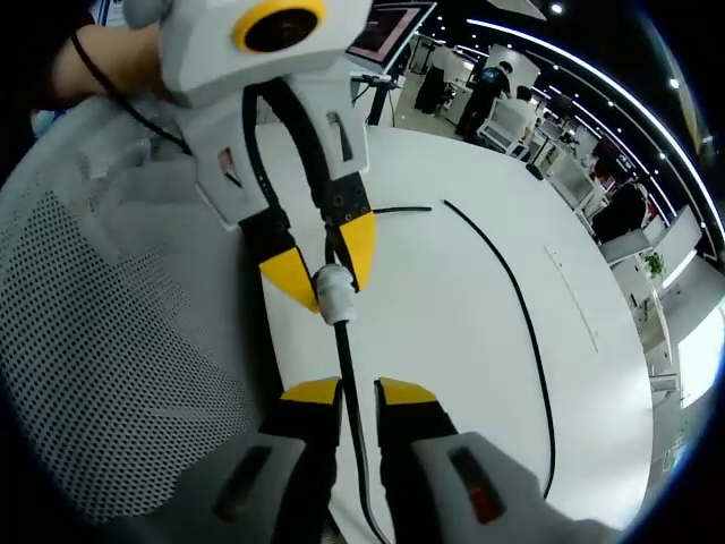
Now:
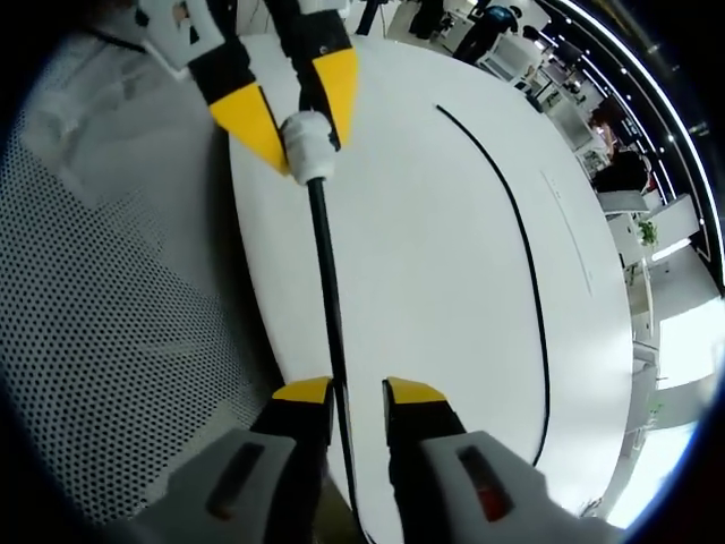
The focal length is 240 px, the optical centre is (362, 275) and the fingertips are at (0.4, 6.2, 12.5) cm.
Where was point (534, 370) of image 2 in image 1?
[537, 423]
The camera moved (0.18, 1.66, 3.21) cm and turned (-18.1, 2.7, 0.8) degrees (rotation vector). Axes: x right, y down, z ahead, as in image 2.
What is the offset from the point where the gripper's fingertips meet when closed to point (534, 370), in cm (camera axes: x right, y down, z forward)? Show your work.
Match in image 1: (537, 423)
Lens distortion: too large to triangulate
Depth by eye ≈ 23.1 cm
Right of the camera ≈ 21.9 cm
Down from the camera ≈ 12.0 cm
From the fingertips = (right, down, depth) - fingertips = (21.9, 12.0, 23.1) - (0.4, 6.2, 12.5) = (21.5, 5.8, 10.6) cm
Between the fingers? no
